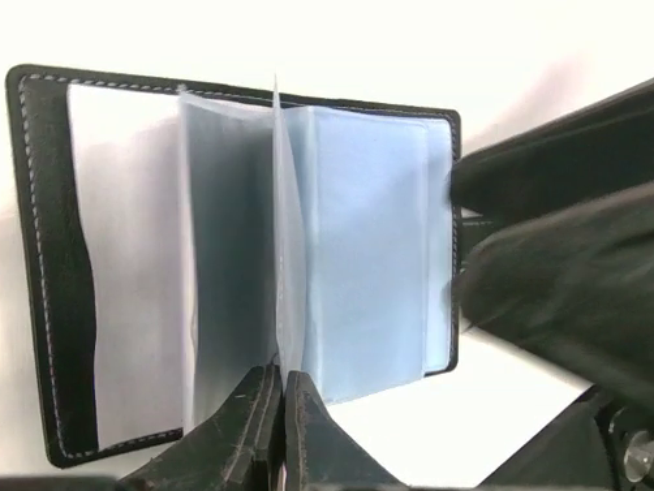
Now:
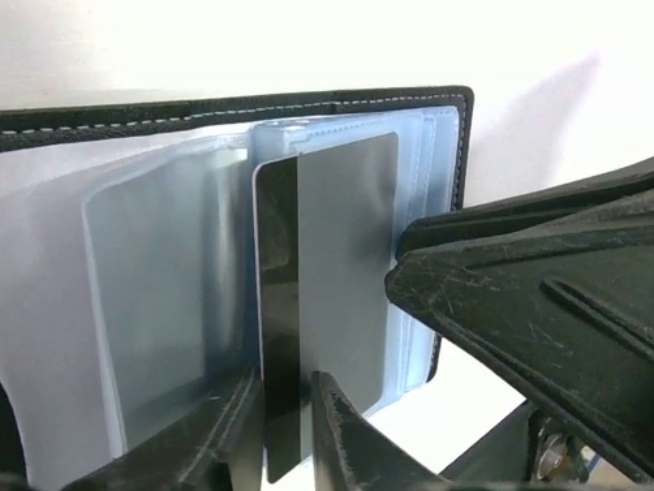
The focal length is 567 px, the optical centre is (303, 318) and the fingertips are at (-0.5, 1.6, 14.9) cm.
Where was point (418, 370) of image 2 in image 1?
[439, 356]
